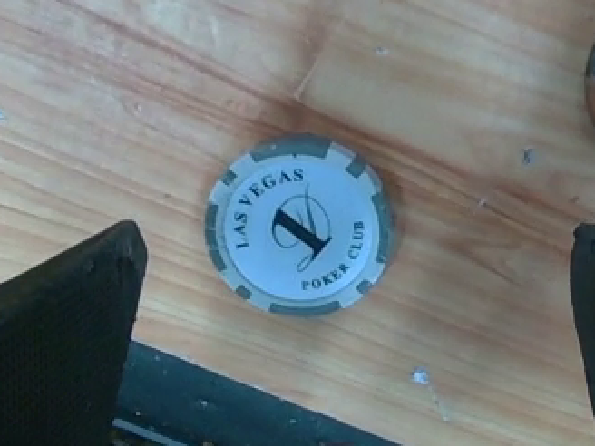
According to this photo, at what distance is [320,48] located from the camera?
0.522 ft

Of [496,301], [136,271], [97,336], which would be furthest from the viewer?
[496,301]

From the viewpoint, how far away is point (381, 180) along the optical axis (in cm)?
16.8

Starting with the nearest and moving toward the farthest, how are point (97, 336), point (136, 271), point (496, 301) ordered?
1. point (97, 336)
2. point (136, 271)
3. point (496, 301)

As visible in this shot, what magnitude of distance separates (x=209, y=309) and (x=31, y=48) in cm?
6.9

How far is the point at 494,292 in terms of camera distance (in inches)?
6.86

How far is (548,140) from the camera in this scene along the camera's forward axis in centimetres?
15.9

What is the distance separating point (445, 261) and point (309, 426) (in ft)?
0.23

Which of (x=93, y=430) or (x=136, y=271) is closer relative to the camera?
(x=93, y=430)

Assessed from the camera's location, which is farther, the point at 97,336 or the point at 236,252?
the point at 236,252

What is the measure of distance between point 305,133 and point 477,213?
41mm

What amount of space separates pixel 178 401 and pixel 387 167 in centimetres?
9.3

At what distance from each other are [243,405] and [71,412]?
9.5 cm

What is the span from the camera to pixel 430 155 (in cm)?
16.4

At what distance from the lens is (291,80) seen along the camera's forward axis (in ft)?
0.53

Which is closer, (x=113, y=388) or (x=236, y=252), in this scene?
(x=113, y=388)

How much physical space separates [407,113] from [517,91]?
2.4 centimetres

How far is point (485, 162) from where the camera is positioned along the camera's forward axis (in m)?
0.16

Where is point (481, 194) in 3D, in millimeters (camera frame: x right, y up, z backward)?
(40, 6, -166)

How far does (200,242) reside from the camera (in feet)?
0.59

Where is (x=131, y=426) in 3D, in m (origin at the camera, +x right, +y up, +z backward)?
(-0.043, -0.054, -0.221)

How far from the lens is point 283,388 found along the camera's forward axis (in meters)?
0.19

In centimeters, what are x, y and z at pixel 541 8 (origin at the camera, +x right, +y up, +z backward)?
(4.9, 4.3, -15.0)
